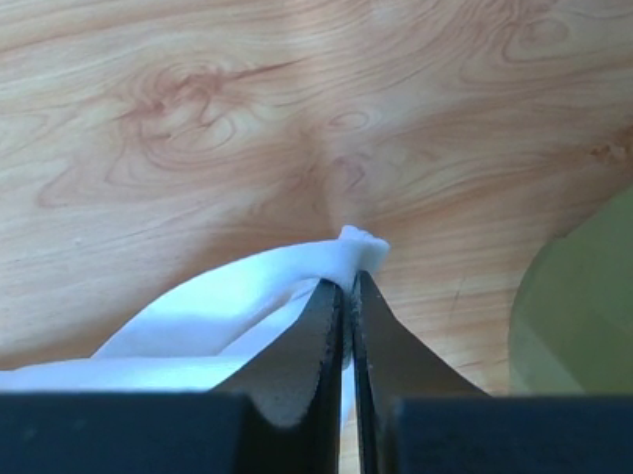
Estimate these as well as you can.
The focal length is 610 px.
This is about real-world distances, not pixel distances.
- Judging from the image, how far is pixel x=270, y=305 from pixel x=146, y=169?
- About 6.2 centimeters.
- Judging from the image, how far is pixel x=237, y=355 from pixel x=473, y=430?
- About 18.4 centimeters.
- Judging from the image, how far is pixel x=159, y=362 from pixel x=323, y=10?
- About 13.2 centimeters.
- which one is more distant pixel x=473, y=430 or pixel x=159, y=362
- Pixel x=159, y=362.
- For this image, determine the depth of pixel x=561, y=49.
- About 20.2 centimeters.
